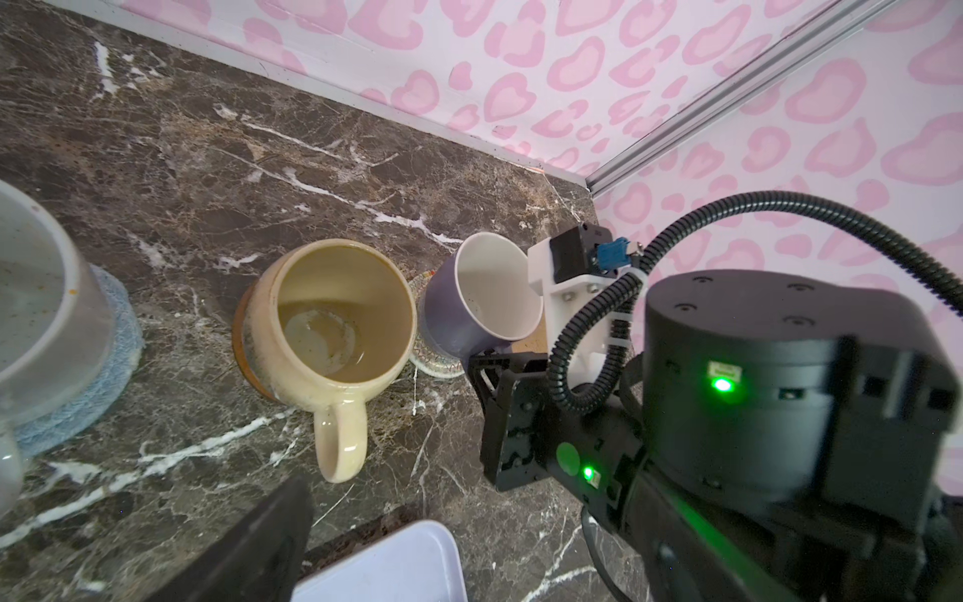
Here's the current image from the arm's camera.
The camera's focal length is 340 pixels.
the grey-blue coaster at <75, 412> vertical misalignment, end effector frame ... Down: 0.05 m
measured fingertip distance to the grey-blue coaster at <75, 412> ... 0.23 m
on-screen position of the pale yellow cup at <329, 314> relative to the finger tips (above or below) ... Above
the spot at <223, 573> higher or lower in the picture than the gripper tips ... Lower
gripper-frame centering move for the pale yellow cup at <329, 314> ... Left: 0.11 m / down: 0.04 m
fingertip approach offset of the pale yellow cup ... 0.18 m
